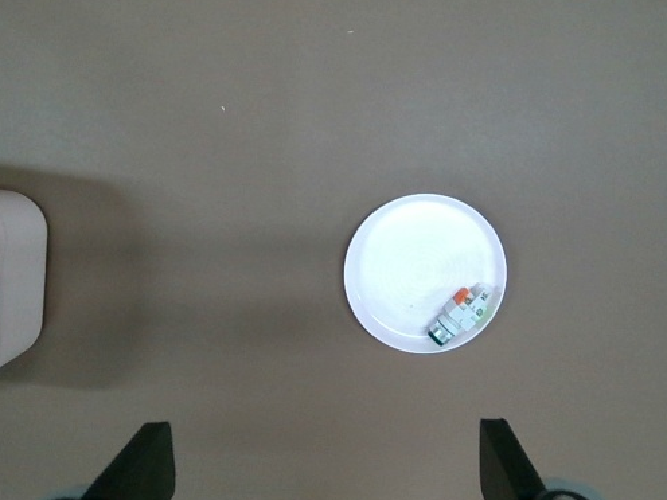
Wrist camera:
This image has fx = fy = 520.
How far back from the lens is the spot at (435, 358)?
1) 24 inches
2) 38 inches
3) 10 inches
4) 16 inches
1
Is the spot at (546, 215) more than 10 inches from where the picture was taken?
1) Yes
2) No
1
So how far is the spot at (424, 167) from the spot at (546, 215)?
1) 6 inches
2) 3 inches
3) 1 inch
1
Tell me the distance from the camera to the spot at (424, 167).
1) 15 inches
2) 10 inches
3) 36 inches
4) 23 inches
4
